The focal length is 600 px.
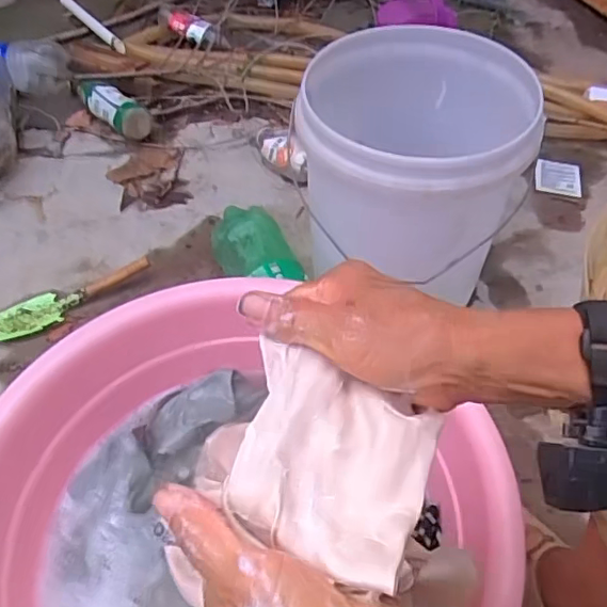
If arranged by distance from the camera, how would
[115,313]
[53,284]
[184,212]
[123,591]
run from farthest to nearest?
[184,212], [53,284], [115,313], [123,591]

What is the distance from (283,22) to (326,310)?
124.6cm

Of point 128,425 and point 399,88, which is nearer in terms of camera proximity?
point 128,425

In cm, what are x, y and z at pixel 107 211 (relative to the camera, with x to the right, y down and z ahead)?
(-33.4, -15.6, 101.7)

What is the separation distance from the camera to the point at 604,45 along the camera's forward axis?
137.4 cm

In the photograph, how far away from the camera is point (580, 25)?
4.758 ft

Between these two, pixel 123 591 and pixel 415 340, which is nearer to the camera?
pixel 415 340

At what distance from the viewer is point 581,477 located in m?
0.262

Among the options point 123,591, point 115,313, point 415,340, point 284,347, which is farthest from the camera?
point 115,313

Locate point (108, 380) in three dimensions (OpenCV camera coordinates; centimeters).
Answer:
(-20.4, 8.0, 62.7)

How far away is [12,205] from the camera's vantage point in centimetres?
102.2

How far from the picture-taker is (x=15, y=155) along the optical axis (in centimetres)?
105.5

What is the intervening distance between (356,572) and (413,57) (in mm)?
707

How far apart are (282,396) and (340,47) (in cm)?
58.9

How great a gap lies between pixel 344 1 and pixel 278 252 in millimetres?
976

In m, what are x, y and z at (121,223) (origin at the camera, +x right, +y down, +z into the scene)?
(-0.306, -0.134, 1.003)

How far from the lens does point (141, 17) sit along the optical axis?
4.736 ft

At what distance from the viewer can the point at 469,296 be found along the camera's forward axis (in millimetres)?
891

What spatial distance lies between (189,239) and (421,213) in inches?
17.75

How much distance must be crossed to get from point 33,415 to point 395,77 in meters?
0.612

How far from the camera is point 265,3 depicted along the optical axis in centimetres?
147.3

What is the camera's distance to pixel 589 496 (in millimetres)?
264

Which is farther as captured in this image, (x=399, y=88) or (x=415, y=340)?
(x=399, y=88)
